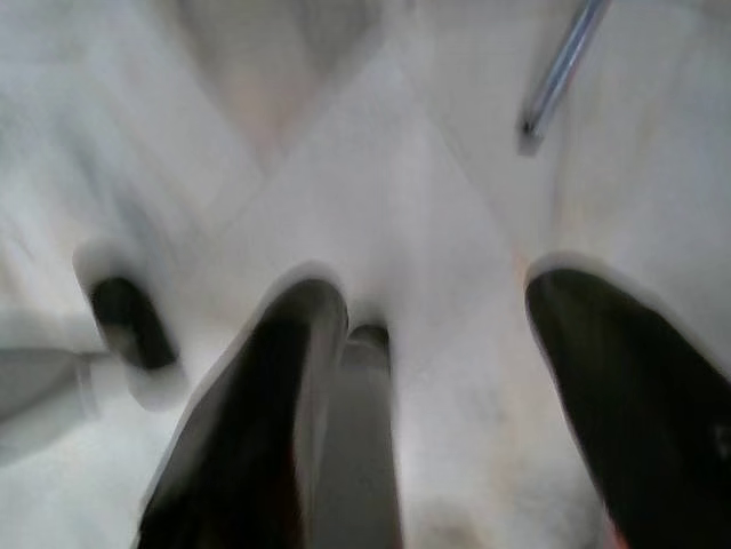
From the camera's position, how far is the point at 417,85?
0.596 meters

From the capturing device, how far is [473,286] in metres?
0.618

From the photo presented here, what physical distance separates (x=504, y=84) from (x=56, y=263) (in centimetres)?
65.5

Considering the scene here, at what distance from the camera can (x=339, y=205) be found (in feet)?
2.021

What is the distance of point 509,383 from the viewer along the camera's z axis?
0.628m

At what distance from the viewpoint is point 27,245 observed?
651 millimetres

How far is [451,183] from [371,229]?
0.120 metres

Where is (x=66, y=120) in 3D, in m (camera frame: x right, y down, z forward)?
(-0.410, -0.207, 0.629)

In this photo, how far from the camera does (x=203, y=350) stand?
0.647 meters

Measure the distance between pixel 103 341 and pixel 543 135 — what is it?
589mm

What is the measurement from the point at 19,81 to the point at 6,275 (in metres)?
0.268

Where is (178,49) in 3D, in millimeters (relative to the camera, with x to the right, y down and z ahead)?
(-249, -294, 610)

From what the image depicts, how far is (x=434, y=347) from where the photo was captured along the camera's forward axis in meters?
0.629

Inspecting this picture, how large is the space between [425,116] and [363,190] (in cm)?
12.4

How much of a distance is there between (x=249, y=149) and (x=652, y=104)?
0.520 meters

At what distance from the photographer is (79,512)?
0.691 m

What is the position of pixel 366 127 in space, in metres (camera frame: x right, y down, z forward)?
(-0.001, -0.188, 0.605)

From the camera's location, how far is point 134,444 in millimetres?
670
